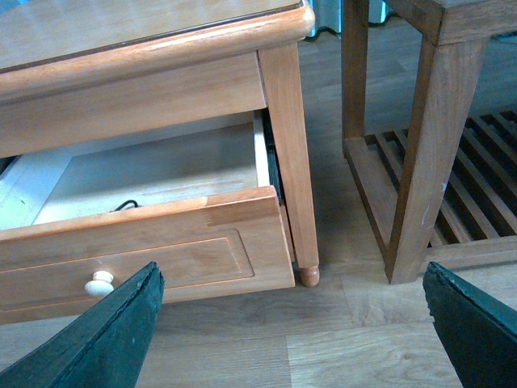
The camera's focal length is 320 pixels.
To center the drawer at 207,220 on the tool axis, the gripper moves 5.2 cm to the left and 8.1 cm down.
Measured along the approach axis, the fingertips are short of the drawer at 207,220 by 14.7 cm.
